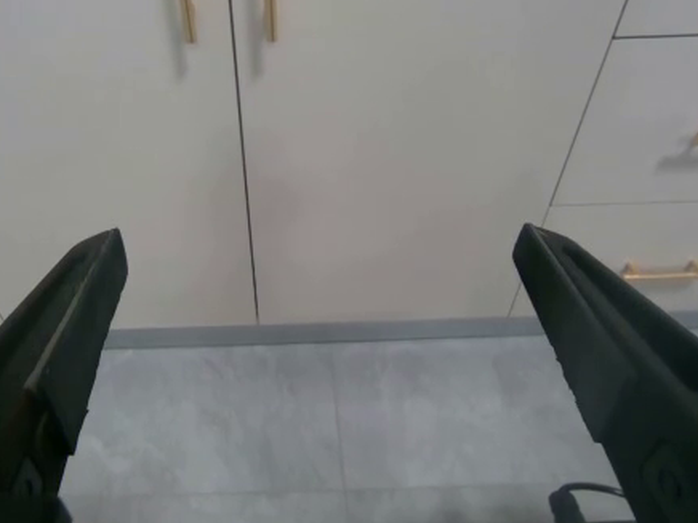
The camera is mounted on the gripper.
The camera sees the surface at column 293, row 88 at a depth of 582 mm.
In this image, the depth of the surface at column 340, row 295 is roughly 821 mm.
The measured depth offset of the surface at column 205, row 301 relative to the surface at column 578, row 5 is 212 mm.
